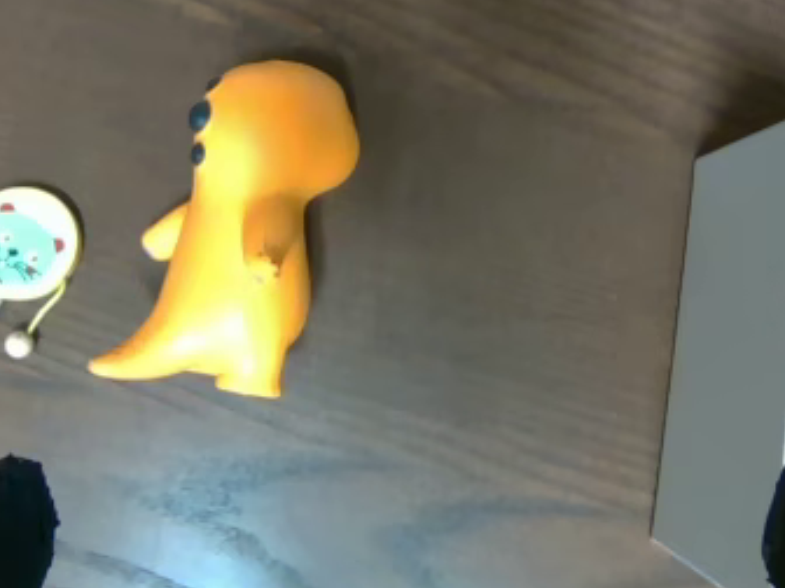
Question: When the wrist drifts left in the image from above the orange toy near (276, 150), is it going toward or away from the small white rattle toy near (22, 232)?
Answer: toward

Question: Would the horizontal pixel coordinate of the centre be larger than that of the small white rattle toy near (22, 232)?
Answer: yes

